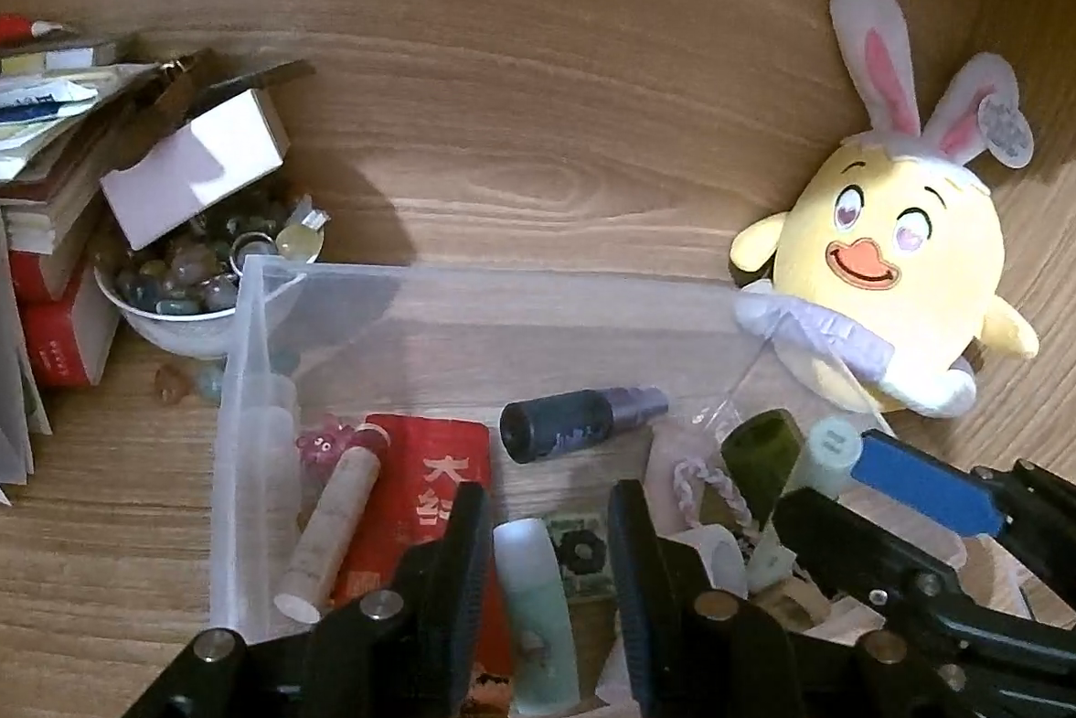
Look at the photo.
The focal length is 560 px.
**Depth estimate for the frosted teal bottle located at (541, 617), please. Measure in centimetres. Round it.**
approximately 17 cm

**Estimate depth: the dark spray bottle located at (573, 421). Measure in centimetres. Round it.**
approximately 24 cm

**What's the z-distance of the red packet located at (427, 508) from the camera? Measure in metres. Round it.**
approximately 0.20 m

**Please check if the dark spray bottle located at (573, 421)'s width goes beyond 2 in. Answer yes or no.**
no

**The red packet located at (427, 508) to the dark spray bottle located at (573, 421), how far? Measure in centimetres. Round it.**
approximately 7 cm

